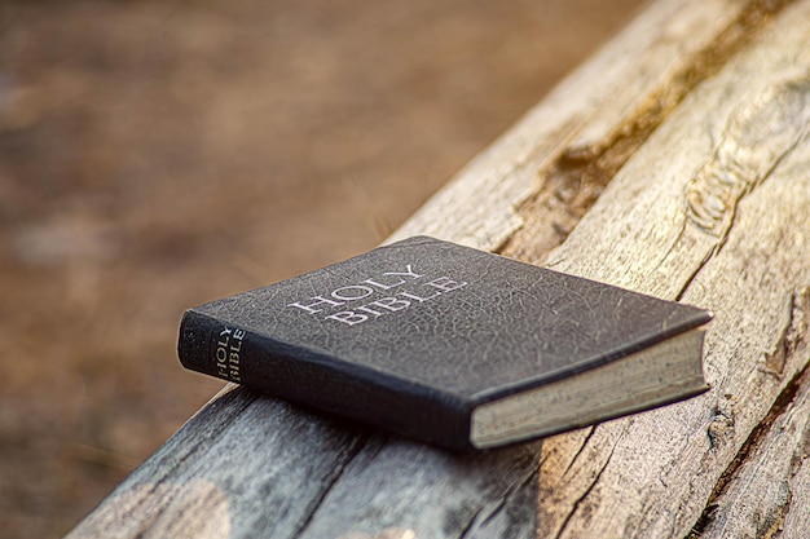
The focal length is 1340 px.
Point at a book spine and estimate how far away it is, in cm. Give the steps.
Location: (322, 380)
Opposite edges: (180, 336), (467, 429)
Apparent span = √((467 − 180)² + (429 − 336)²) = 302 px
Actual span ≈ 10.5 cm
Distance = focal length × actual span ÷ apparent span = 1340 × 10.5 ÷ 302 = 46.6 cm
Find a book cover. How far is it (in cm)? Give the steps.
Location: (450, 345)
Opposite edges: (183, 334), (699, 357)
Apparent span = √((699 − 183)² + (357 − 334)²) = 517 px
Actual span ≈ 18.1 cm
Distance = focal length × actual span ÷ apparent span = 1340 × 18.1 ÷ 517 = 46.9 cm
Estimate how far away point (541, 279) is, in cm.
50.9
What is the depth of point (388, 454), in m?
0.461
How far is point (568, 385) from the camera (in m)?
0.446
